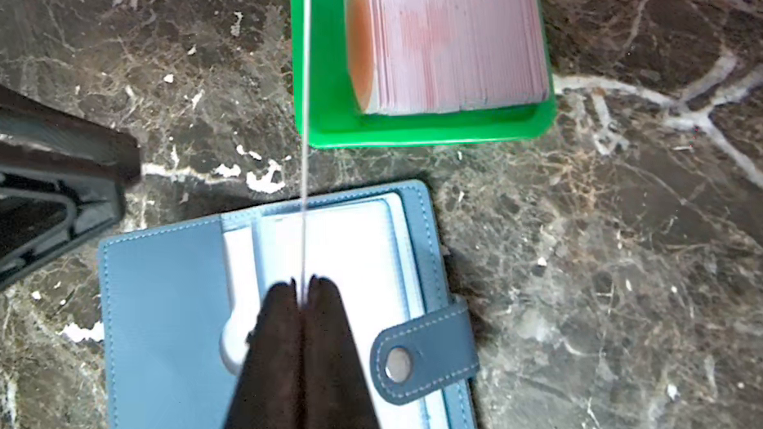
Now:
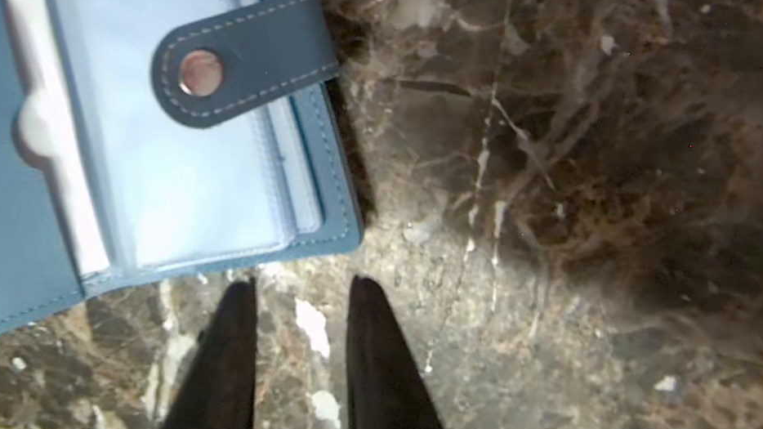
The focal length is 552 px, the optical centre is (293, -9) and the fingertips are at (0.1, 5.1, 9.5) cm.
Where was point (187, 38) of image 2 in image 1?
[391, 339]
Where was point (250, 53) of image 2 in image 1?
[427, 352]
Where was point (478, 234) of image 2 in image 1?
out of view
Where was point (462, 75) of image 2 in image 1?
[567, 385]
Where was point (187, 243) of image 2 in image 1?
out of view
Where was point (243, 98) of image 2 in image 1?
[423, 386]
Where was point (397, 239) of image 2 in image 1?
out of view
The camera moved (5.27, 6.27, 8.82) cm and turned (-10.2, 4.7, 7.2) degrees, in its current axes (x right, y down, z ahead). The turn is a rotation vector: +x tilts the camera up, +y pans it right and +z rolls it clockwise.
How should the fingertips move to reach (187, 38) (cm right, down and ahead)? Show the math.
In image 1: (391, 339)
Lens distortion: small
Corrected for the turn = (391, 339) rotated by (10.2, -4.7, -7.2) degrees = (371, 201)
Shift in x = 371 - 187 = 184 px
Pixels from centre = 371 - 293 = 78 px
Depth = (focal length * move right - pixels from centre * move ahead) / shift = (552 * 5.27 - 78 * 8.82) / 184 = (2909.04 - 687.96) / 184 = 2221.08 / 184 = 12.1 cm
Right of the camera = (x - centre x) * depth / focal length = (187 - 293) * 12.1 / 552 = -2.3 cm
Down from the camera = (y - centre y) * depth / focal length = (38 - (-9)) * 12.1 / 552 = 1.0 cm
From the fingertips = (right, down, depth) - fingertips = (-2.3, 1.0, 12.1) - (0.1, 5.1, 9.5) = (-2.4, -4.1, 2.6) cm
Between the fingers? no
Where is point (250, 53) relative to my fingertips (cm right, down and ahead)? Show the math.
In image 1: (427, 352)
Lens distortion: small
Corrected for the turn = (427, 352) rotated by (10.2, -4.7, -7.2) degrees = (404, 206)
Shift in x = 404 - 250 = 154 px
Pixels from centre = 404 - 293 = 111 px
Depth = (focal length * move right - pixels from centre * move ahead) / shift = (552 * 5.27 - 111 * 8.82) / 154 = (2909.04 - 979.02) / 154 = 1930.02 / 154 = 12.5 cm
Right of the camera = (x - centre x) * depth / focal length = (250 - 293) * 12.5 / 552 = -1.0 cm
Down from the camera = (y - centre y) * depth / focal length = (53 - (-9)) * 12.5 / 552 = 1.4 cm
From the fingertips = (right, down, depth) - fingertips = (-1.0, 1.4, 12.5) - (0.1, 5.1, 9.5) = (-1.1, -3.7, 3.0) cm
Between the fingers? no
